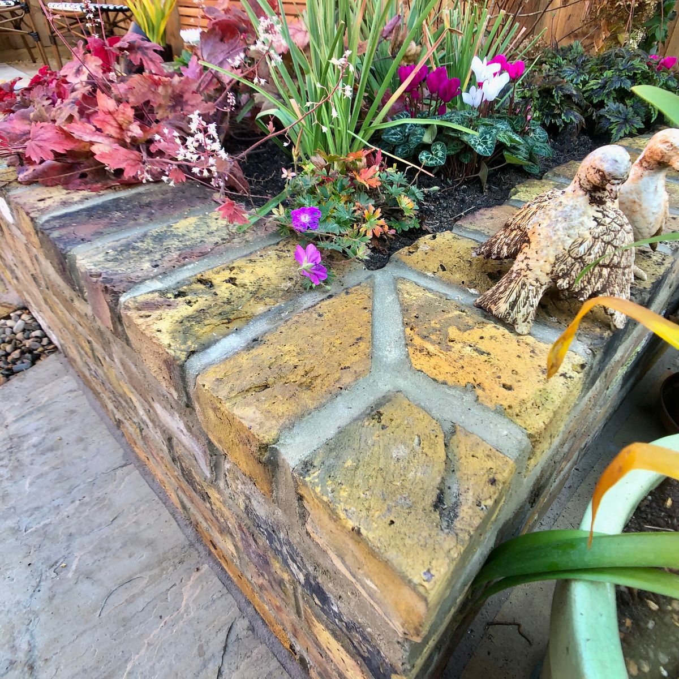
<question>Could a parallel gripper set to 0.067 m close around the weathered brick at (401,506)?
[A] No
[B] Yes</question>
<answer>A</answer>
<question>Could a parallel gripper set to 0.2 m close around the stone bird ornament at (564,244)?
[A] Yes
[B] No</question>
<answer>A</answer>
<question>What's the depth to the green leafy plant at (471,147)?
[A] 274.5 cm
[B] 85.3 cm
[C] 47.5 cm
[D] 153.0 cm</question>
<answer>B</answer>
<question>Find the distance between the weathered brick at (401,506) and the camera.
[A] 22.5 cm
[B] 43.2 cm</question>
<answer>B</answer>
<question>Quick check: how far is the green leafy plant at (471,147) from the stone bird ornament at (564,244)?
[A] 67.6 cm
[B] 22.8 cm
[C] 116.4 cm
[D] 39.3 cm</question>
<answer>D</answer>
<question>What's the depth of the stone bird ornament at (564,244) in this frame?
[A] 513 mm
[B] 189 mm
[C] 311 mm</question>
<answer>A</answer>
